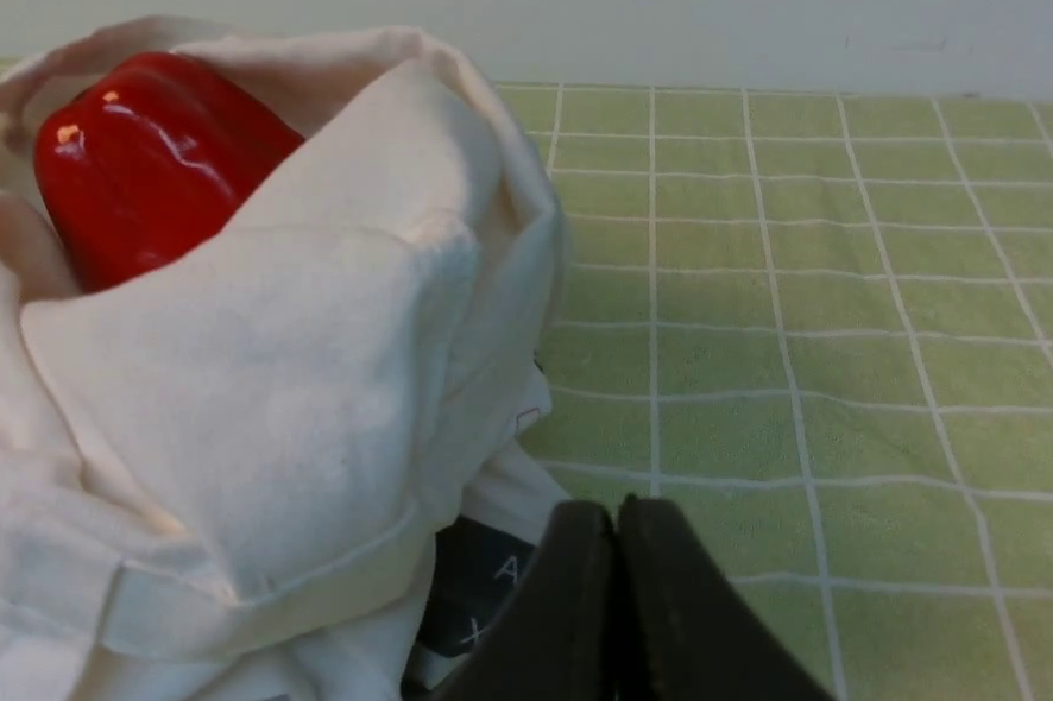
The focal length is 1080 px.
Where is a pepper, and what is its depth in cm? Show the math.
Location: (164, 143)
Opposite edges: (57, 230), (244, 92)
Apparent span = √((244 − 57)² + (230 − 92)²) = 232 px
Real span ≈ 6.8 cm
Distance from the camera = focal length × real span / apparent span = 1080 × 6.8 / 232 = 31.7 cm
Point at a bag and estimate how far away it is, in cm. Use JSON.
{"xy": [159, 463], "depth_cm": 20.1}
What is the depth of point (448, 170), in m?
0.227
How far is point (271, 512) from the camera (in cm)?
19.7
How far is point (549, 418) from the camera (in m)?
0.368
